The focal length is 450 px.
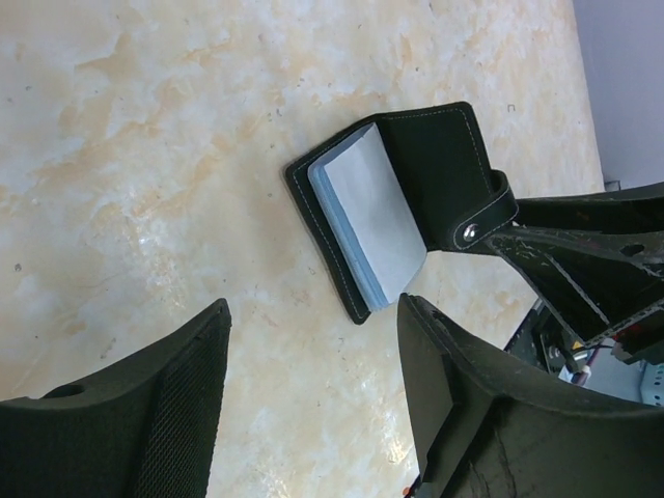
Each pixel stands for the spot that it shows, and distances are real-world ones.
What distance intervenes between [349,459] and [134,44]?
0.248 m

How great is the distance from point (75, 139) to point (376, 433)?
0.780ft

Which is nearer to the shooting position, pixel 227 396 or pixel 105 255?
pixel 105 255

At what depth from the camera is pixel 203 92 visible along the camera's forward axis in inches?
8.20

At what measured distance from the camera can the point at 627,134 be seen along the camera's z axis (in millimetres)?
676

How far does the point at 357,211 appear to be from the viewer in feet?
0.837

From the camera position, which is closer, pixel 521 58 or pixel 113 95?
pixel 113 95

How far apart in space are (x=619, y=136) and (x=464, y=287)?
19.34 inches

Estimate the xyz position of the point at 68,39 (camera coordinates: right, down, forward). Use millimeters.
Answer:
(-101, -80, 168)

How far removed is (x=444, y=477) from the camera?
0.319 feet

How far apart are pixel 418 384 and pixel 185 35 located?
0.181 m

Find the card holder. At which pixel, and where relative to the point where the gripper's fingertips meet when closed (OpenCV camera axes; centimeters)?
[439, 167], offset (6.6, -6.6, 11.1)

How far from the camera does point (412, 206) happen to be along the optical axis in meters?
0.293

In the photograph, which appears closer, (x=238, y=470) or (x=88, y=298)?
(x=88, y=298)

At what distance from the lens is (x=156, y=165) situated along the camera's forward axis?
0.625 ft

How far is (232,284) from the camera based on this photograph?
0.216m

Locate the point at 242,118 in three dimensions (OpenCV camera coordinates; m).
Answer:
(-0.045, -0.065, 0.223)

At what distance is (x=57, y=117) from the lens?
16.4cm
